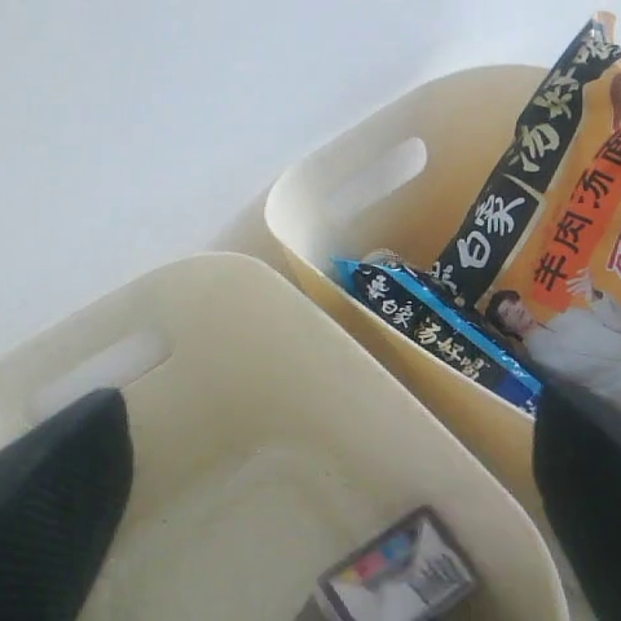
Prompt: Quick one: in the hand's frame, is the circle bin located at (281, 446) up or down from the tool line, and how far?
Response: 15.0cm down

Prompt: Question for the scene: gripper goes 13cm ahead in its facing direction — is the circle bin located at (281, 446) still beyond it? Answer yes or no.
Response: Yes

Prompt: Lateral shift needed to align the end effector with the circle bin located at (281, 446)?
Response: 3.3cm to the left

